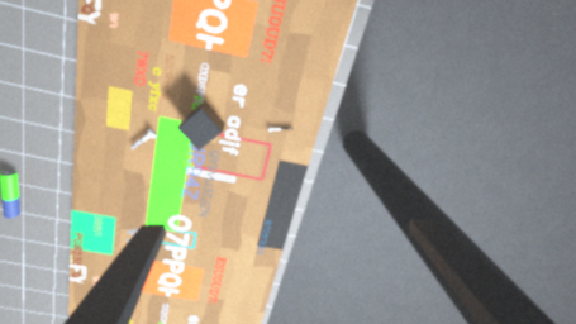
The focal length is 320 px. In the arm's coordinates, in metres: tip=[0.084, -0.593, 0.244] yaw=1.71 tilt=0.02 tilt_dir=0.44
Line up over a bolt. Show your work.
Bolt: at (151, 133)
Spot straight below the gripper: (263, 89)
Offset right in the image ~ -0.110 m
Offset up in the image ~ -0.040 m
Image right, in the arm's axes = (cos(yaw), sin(yaw)) = (cos(1.71), sin(1.71)) = (-0.139, 0.990)
Image up, in the arm's axes = (-sin(yaw), cos(yaw)) = (-0.990, -0.139)
Move = offset right * image right + offset up * image up = -0.110 * (-0.139, 0.990) + (-0.040) * (-0.990, -0.139) = (0.055, -0.103) m
New position = tip + move = (0.084, -0.593) + (0.055, -0.103) = (0.139, -0.696) m
Distance to move = sqrt(0.055**2 + (-0.103)**2) = 0.117 m
Lined up before the move (within 0.02 m)? 0.117 >= 0.02, so no
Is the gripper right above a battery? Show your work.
Battery: at (10, 194)
Spot straight below the gripper: (263, 89)
Offset right in the image ~ -0.261 m
Offset up in the image ~ -0.103 m
Image right, in the arm's axes = (cos(yaw), sin(yaw)) = (cos(1.71), sin(1.71)) = (-0.139, 0.990)
Image up, in the arm's axes = (-sin(yaw), cos(yaw)) = (-0.990, -0.139)
Move = offset right * image right + offset up * image up = -0.261 * (-0.139, 0.990) + (-0.103) * (-0.990, -0.139) = (0.138, -0.244) m
New position = tip + move = (0.084, -0.593) + (0.138, -0.244) = (0.222, -0.837) m
Distance to move = sqrt(0.138**2 + (-0.244)**2) = 0.280 m
Lined up (within 0.02 m)? 0.280 >= 0.02, so no
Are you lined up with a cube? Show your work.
Cube: at (201, 125)
Spot straight below the gripper: (263, 89)
Offset right in the image ~ -0.057 m
Offset up in the image ~ -0.026 m
Image right, in the arm's axes = (cos(yaw), sin(yaw)) = (cos(1.71), sin(1.71)) = (-0.139, 0.990)
Image up, in the arm's axes = (-sin(yaw), cos(yaw)) = (-0.990, -0.139)
Move = offset right * image right + offset up * image up = -0.057 * (-0.139, 0.990) + (-0.026) * (-0.990, -0.139) = (0.034, -0.053) m
New position = tip + move = (0.084, -0.593) + (0.034, -0.053) = (0.118, -0.646) m
Distance to move = sqrt(0.034**2 + (-0.053)**2) = 0.063 m
Lined up (within 0.02 m)? 0.063 >= 0.02, so no
